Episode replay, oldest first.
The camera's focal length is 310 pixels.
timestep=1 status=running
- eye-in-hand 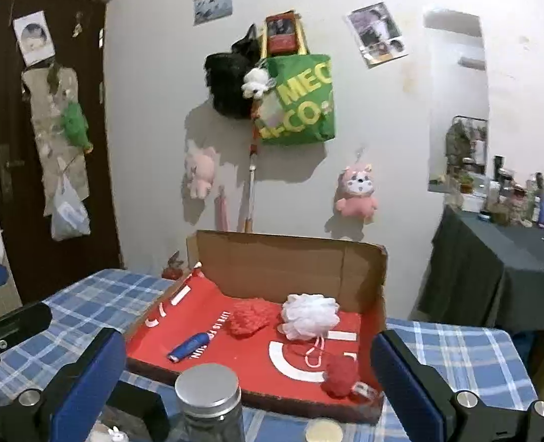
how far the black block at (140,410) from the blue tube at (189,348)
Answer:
176 millimetres
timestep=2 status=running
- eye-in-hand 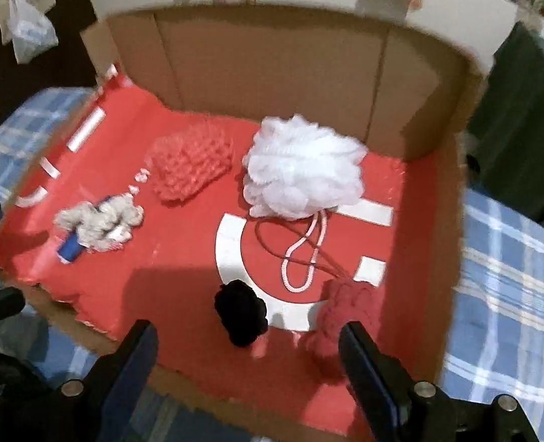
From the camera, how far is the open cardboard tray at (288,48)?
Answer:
240 millimetres
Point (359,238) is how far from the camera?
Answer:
251 millimetres
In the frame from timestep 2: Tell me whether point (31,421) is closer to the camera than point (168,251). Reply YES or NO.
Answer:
YES
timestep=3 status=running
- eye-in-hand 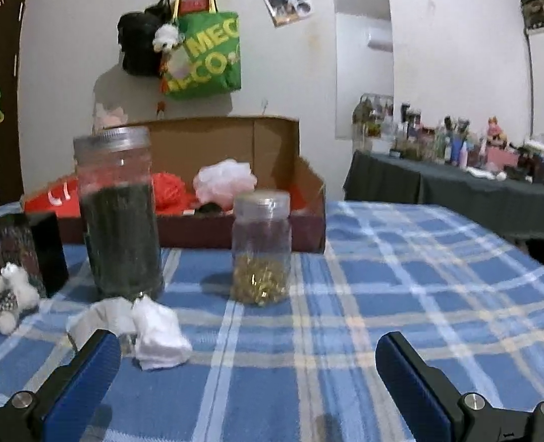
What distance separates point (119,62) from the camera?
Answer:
1279 millimetres
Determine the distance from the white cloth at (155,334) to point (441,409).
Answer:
142 millimetres
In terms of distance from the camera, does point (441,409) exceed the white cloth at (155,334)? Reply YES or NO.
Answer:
NO
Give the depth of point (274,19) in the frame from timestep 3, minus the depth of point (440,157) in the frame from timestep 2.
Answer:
1014 millimetres
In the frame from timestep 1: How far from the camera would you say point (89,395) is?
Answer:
70 millimetres
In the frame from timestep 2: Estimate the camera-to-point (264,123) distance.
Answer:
249 millimetres
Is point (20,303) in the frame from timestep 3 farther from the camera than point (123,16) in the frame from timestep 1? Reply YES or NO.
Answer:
NO
